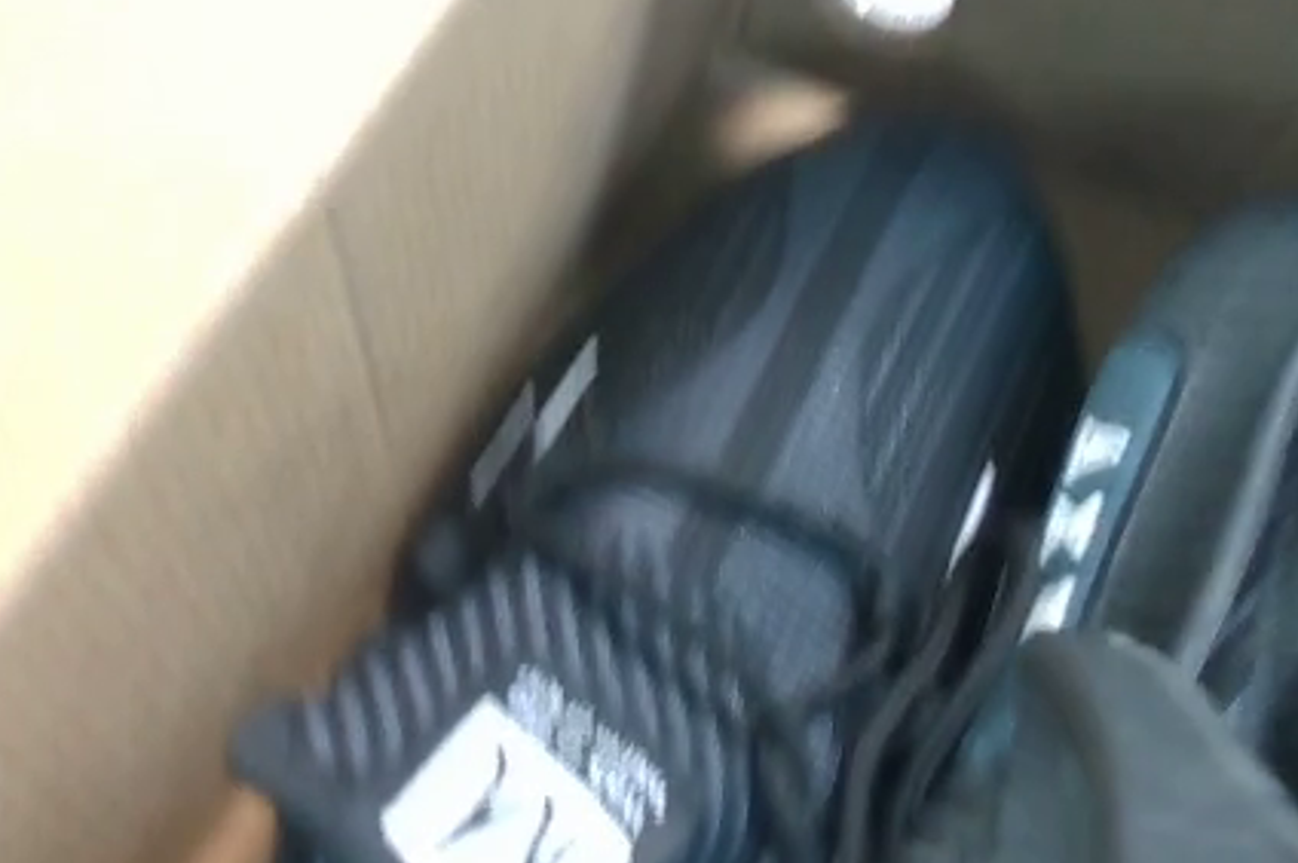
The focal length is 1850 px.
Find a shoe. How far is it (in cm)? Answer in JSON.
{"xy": [586, 800], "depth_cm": 22.0}
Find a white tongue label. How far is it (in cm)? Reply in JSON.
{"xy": [497, 827], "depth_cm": 21.5}
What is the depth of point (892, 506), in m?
0.275
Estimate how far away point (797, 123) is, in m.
0.360
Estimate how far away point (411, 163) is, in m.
0.255
